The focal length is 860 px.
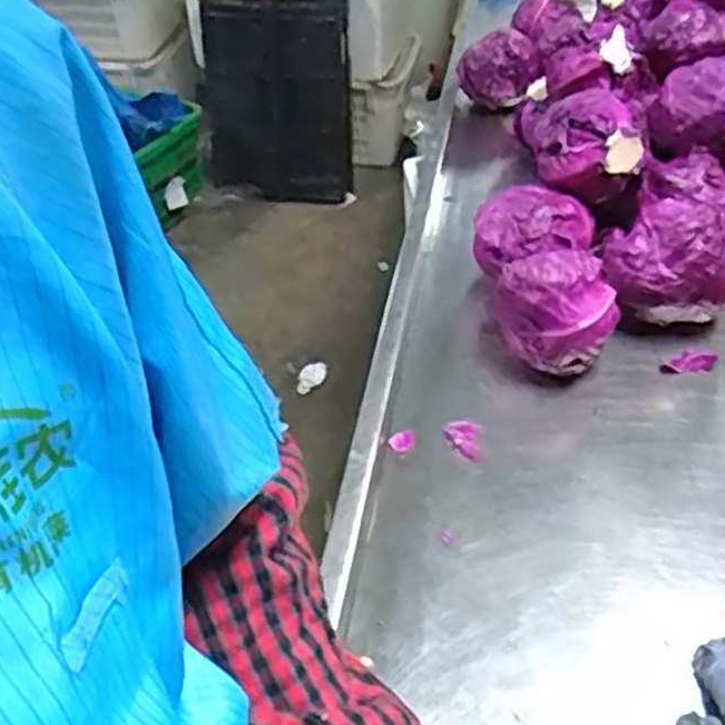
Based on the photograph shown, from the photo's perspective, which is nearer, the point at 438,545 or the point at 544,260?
the point at 438,545

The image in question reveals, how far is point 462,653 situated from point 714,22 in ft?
2.462

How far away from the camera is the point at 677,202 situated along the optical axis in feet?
2.629

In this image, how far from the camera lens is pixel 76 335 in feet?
0.744

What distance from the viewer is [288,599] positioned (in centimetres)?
40.5

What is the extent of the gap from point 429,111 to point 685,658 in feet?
5.717

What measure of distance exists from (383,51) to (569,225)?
1607 millimetres

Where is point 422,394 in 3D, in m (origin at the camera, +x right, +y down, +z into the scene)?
(0.056, 0.029, 0.792)

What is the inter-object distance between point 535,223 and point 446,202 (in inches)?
8.87

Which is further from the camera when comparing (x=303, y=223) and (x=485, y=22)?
(x=303, y=223)

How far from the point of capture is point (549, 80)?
96.7cm

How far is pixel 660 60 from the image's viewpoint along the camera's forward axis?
0.946 m

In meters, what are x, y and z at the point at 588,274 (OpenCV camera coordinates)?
(0.200, -0.078, 0.745)

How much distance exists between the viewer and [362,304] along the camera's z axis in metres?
2.012

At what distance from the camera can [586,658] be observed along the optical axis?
1.954ft

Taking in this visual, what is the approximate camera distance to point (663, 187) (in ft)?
2.784

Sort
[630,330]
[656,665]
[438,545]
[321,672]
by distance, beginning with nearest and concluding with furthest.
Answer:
[321,672] < [656,665] < [438,545] < [630,330]

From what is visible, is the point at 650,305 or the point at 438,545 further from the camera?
the point at 650,305

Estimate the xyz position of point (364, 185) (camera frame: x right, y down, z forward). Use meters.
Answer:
(0.007, -0.473, 2.273)

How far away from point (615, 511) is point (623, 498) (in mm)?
16

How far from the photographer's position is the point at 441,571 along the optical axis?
0.654 metres

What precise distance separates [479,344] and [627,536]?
0.894 feet

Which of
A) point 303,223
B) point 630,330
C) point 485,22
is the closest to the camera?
point 630,330
